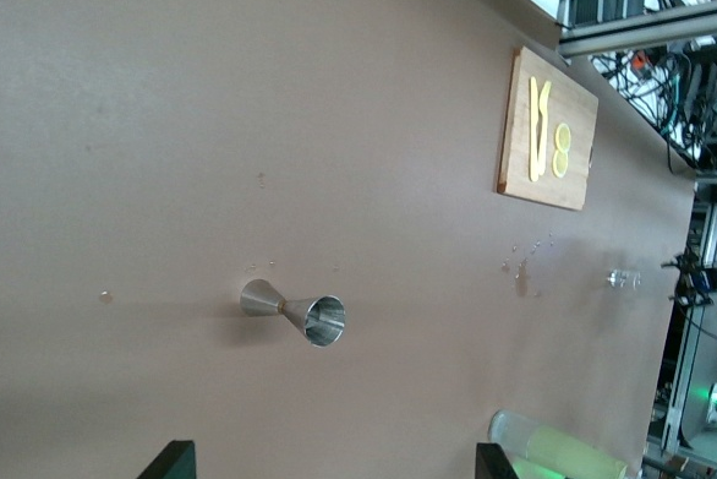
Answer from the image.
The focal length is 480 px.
Along the approach direction, how far is the steel cone-shaped cup located at (318, 317) past the fingertips in centimeters?
27.9 centimetres

The steel cone-shaped cup located at (318, 317) is on the left or the right of the end effector?
left

